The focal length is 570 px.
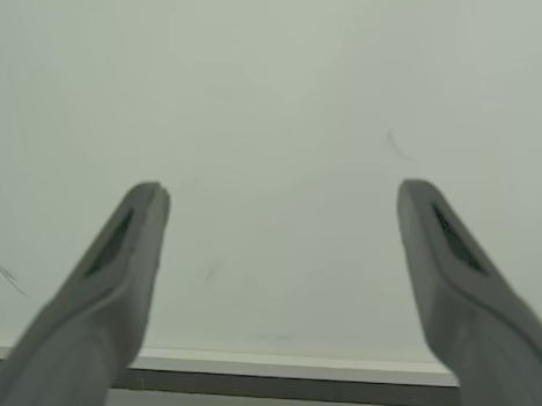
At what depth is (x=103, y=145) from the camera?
62.1 cm

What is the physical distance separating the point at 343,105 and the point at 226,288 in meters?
0.272

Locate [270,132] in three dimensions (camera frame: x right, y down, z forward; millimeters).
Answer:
(-1, -76, 598)

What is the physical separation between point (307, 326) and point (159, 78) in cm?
35.6

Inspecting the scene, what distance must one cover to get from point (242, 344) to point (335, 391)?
0.139 meters

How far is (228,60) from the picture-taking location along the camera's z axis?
1.853ft

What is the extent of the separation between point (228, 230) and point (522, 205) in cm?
32.8

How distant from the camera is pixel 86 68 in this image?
581mm

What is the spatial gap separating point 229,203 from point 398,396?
34.7cm

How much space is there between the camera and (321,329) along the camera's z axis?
72.0 cm

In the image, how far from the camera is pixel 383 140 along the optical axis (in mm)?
592

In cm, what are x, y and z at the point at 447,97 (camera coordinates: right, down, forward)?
(17.9, -10.7, 56.4)

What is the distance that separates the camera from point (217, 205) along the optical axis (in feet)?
2.118

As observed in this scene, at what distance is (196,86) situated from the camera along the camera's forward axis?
0.580m

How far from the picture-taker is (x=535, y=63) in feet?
1.770

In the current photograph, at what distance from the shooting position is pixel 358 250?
25.97 inches

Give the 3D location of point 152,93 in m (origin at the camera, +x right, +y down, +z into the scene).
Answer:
(-0.125, -0.117, 0.587)

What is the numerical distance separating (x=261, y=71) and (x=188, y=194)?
0.168 m
